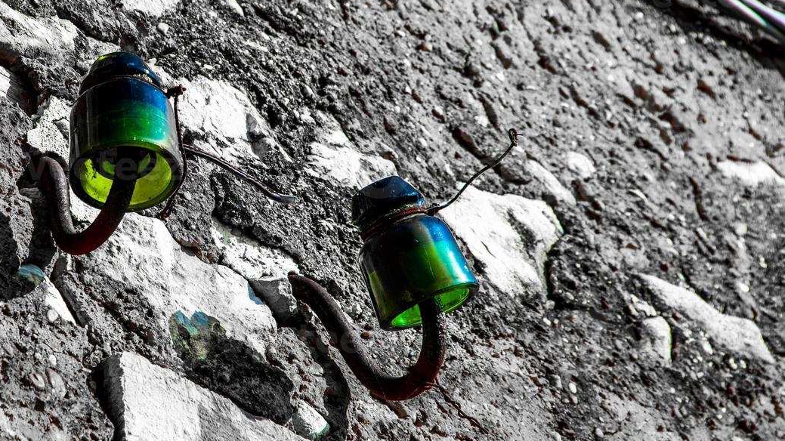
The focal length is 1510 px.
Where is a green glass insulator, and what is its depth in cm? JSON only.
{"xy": [123, 134], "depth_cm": 85.6}
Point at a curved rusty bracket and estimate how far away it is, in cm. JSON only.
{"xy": [361, 359], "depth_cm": 97.9}
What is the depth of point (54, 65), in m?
0.979
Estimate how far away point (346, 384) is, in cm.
98.8
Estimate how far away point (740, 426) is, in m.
1.160
